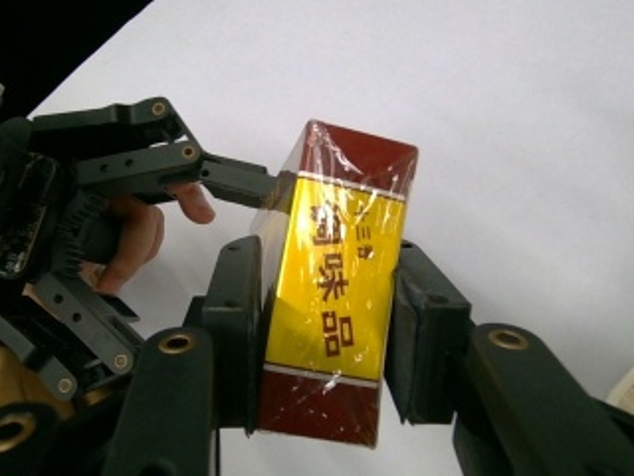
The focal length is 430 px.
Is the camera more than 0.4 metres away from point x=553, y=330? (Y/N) N
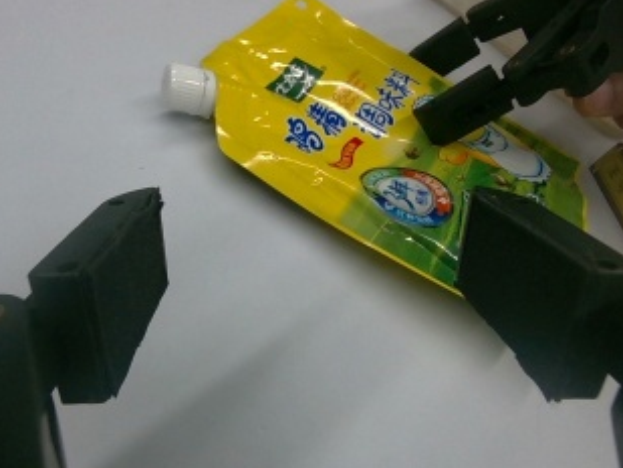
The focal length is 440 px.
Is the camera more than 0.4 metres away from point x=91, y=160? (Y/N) N
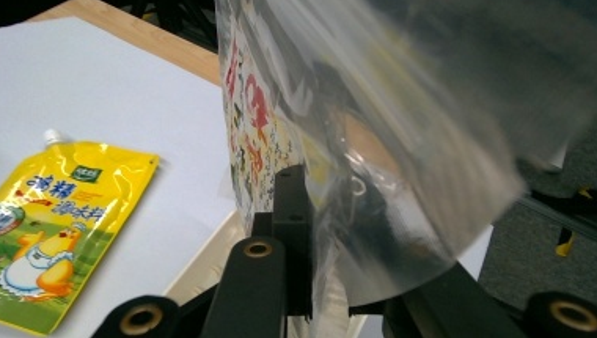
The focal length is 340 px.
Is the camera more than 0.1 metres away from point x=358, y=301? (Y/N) N
